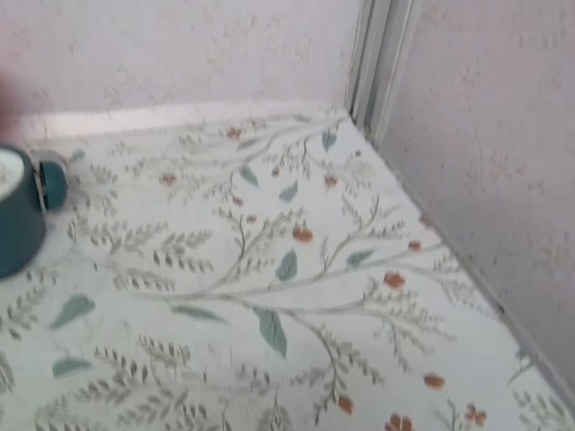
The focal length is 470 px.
Which one's further back, pixel (72, 102) or pixel (461, 381)?
[a] pixel (461, 381)
[b] pixel (72, 102)
b
Less than 73 centimeters between the lens and pixel (461, 384)?
[a] Yes
[b] No
a
Estimate the camera's range to pixel (566, 336).
[a] 35.4 centimeters
[b] 18.5 centimeters
a
As seen in the photo, which lies farther from the camera: pixel (318, 419) or pixel (258, 315)?
[a] pixel (258, 315)
[b] pixel (318, 419)
a
the camera and pixel (74, 208) less than 30 centimeters apart?
[a] No
[b] Yes
a
